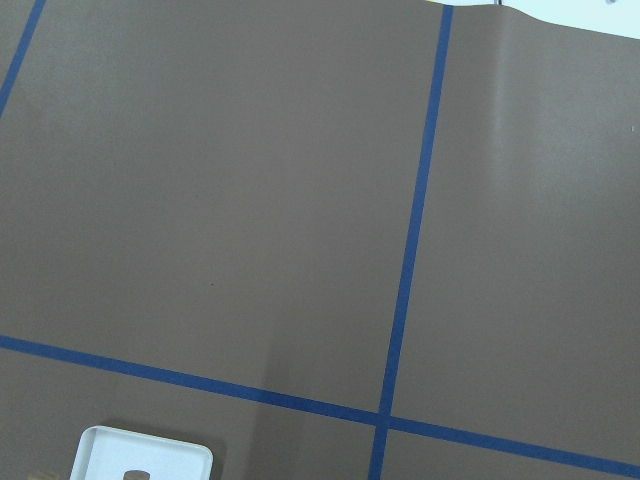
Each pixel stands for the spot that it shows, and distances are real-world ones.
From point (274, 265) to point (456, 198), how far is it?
17.5cm

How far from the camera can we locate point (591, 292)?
40.5cm

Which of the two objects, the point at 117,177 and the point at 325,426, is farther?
the point at 117,177

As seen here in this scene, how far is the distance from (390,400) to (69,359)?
0.884 feet

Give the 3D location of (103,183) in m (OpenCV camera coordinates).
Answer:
(-0.196, -0.054, 0.421)

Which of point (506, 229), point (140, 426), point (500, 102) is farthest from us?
point (500, 102)

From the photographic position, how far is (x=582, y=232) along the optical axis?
1.367ft

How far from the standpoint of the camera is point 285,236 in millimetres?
413

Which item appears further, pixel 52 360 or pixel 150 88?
pixel 150 88

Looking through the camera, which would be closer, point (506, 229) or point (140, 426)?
point (140, 426)

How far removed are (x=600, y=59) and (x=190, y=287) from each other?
44.8cm

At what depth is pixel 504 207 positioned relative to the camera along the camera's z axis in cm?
42.1

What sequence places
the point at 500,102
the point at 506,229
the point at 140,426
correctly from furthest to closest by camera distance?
the point at 500,102 > the point at 506,229 > the point at 140,426

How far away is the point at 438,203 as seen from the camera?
16.57 inches

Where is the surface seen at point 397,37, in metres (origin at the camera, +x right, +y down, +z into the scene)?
(0.076, -0.202, 0.457)

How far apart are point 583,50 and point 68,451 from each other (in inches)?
23.24

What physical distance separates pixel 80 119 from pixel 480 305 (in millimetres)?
401

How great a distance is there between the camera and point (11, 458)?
1.217ft

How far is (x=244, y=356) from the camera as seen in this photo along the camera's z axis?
0.390 metres

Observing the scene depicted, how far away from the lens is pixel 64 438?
37.5 cm

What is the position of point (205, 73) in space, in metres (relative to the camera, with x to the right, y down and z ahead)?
(-0.110, -0.162, 0.446)

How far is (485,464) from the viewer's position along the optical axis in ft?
1.228

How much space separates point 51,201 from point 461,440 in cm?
40.9
